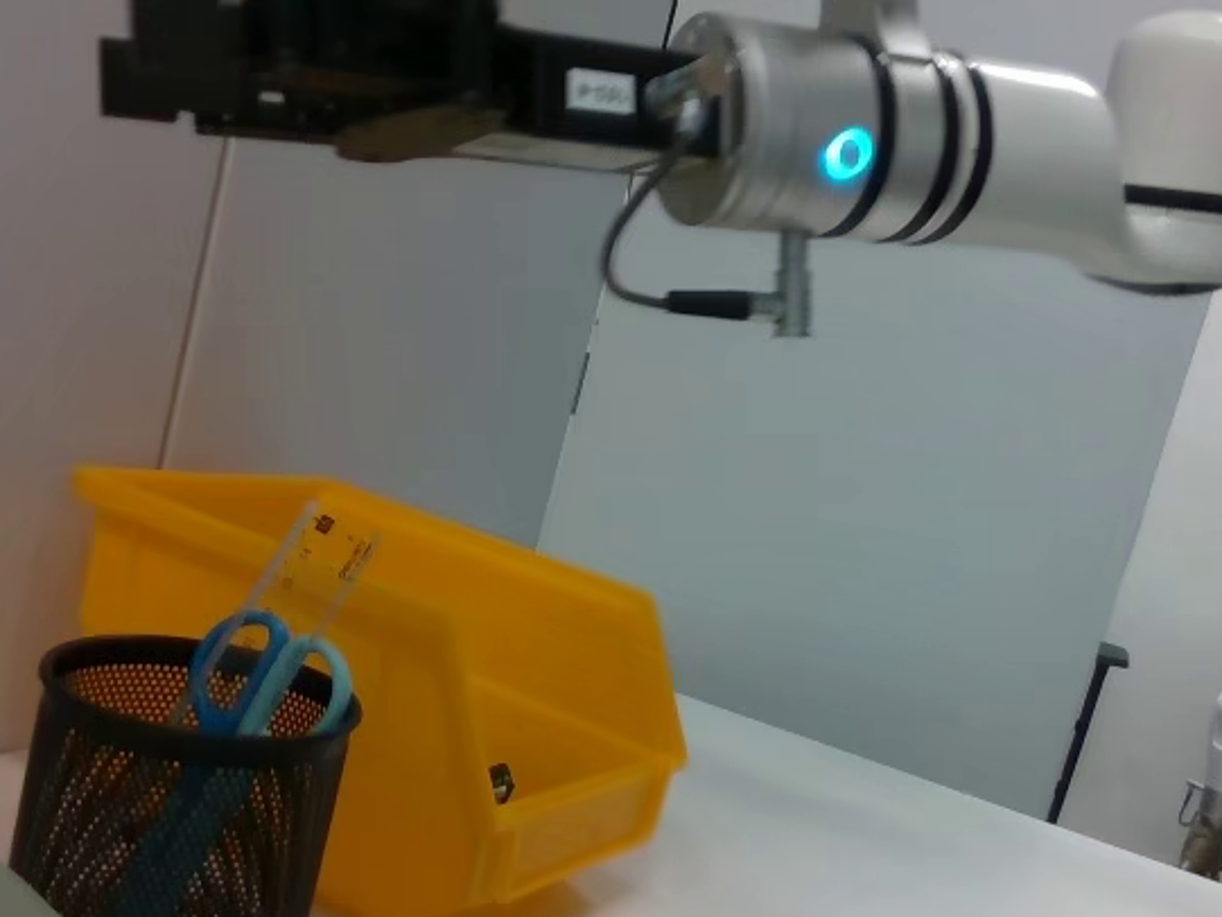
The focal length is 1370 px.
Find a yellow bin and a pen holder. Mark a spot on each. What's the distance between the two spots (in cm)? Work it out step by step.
Yellow bin: pixel (495, 653), depth ~ 59.4 cm
Pen holder: pixel (172, 841), depth ~ 34.9 cm
Difference in the image plane ~ 5.9 cm
Depth difference = 59.4 - 34.9 = 24.5 cm
Total distance = sqrt(difference in the image plane**2 + depth difference**2) = sqrt(5.9**2 + 24.5**2) = 25.2 cm
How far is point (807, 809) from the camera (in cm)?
73.9
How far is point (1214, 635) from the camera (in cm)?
242.9
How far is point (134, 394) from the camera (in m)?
0.559
